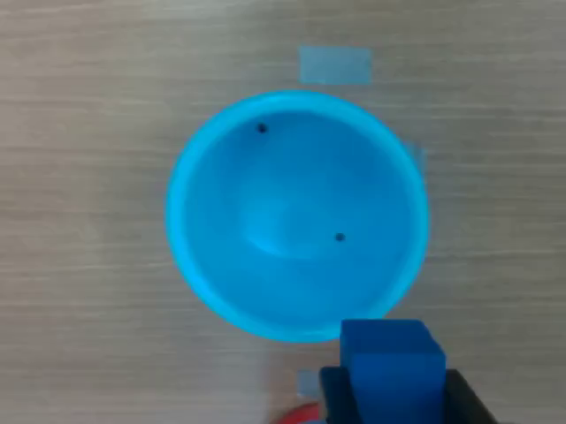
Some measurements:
Taking depth into account, the surface at (240,185) and the surface at (225,247) are 3.5 centimetres apart.
Taking depth into account, the surface at (140,388) and the surface at (429,29) are 25.1 centimetres apart.
Taking depth into account, the surface at (307,376) and the surface at (309,284) are 8.3 centimetres apart.
From the viewpoint of this photo, the surface at (309,284) is 25.2 centimetres away.
From the lens, the surface at (307,376) is about 30.9 centimetres away.
The additional distance from the camera to the surface at (140,388), beyond the surface at (429,29), is 7.4 centimetres.
The surface at (238,374) has a depth from the camera of 31.3 centimetres.
